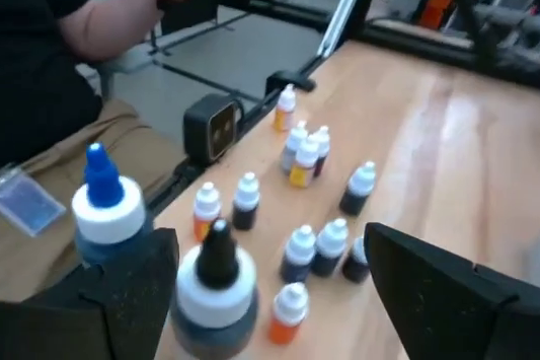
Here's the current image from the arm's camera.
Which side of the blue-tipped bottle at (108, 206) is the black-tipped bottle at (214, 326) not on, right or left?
Left

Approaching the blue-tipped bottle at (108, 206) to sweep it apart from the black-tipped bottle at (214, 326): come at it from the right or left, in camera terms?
Right

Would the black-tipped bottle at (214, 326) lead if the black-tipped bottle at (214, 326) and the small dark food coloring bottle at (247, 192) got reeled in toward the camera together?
Yes

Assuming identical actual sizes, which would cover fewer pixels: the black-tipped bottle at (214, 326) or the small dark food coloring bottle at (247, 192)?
The small dark food coloring bottle

